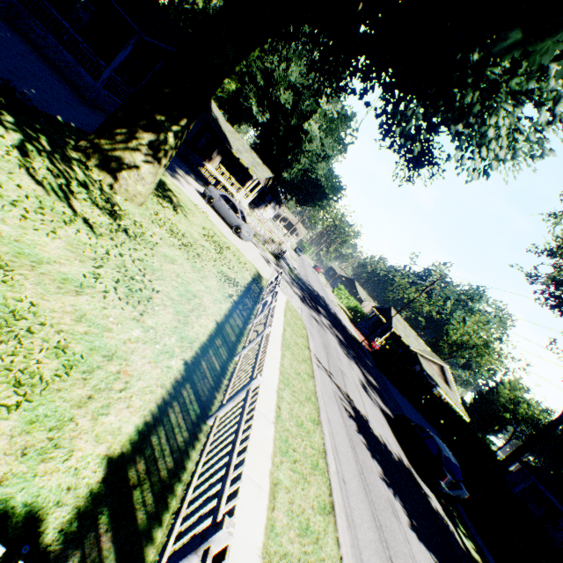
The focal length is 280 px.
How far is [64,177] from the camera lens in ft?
24.3

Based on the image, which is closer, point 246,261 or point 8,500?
point 8,500

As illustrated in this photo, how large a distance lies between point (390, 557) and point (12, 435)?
813cm

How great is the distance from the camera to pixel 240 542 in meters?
3.86

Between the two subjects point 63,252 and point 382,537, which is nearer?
point 63,252

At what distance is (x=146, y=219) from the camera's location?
382 inches

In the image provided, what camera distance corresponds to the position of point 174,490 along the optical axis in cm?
376

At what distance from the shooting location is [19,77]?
9906mm

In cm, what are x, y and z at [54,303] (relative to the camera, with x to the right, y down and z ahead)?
(-353, 35, 438)

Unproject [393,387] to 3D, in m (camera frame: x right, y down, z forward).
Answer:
(11.89, 11.24, 29.84)

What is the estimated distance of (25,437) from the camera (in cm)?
293

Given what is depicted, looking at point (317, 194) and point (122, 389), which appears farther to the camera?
point (317, 194)

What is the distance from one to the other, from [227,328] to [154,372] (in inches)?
143

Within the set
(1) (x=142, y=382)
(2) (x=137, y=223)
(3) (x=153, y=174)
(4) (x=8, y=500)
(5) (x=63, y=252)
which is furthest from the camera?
(3) (x=153, y=174)

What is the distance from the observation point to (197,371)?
5.94 m

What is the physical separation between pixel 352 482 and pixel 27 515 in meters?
7.59

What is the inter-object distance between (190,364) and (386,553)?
6.42m

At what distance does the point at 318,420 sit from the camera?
8.69 m

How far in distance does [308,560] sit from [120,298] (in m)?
5.62

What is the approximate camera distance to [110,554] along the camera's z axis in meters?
2.80

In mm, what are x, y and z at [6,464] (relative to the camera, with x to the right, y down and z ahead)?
(-2617, 1746, 2680)

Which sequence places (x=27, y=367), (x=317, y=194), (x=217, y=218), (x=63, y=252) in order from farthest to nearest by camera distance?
(x=317, y=194) > (x=217, y=218) > (x=63, y=252) > (x=27, y=367)

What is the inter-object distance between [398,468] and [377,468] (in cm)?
269
